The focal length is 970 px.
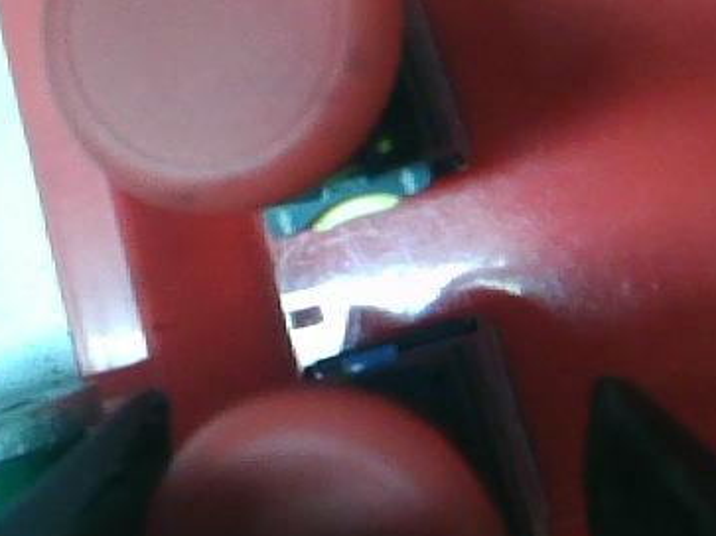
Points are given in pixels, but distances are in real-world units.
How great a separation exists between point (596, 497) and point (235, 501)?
0.051 meters

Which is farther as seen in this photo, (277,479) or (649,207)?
(649,207)

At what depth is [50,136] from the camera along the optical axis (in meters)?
0.154

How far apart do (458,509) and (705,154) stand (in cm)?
9.4

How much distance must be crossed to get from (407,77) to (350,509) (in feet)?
0.215

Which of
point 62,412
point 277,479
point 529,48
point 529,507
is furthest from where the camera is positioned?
point 529,48

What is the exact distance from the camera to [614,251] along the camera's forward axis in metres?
0.166

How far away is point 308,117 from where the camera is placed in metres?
0.098

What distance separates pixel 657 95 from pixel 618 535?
0.081m

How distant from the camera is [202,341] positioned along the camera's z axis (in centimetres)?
16.1

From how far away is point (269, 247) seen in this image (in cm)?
17.8

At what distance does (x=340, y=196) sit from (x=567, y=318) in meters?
0.054

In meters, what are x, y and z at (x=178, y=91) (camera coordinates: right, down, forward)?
(-0.019, -0.018, 0.101)

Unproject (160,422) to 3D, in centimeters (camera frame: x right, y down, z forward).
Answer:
(-2.3, 1.8, 11.6)

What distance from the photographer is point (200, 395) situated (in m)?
0.156

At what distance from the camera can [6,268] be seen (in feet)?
0.635

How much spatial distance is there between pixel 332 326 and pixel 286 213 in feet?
0.146

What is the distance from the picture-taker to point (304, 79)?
0.098m

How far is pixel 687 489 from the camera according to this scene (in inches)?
3.59

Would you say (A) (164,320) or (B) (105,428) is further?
(A) (164,320)

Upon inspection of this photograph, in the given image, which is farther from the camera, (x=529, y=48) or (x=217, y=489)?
(x=529, y=48)

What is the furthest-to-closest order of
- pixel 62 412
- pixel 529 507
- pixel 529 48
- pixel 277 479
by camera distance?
pixel 529 48 > pixel 529 507 > pixel 62 412 > pixel 277 479

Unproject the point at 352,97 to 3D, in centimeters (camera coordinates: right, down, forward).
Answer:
(-0.1, -1.7, 9.8)
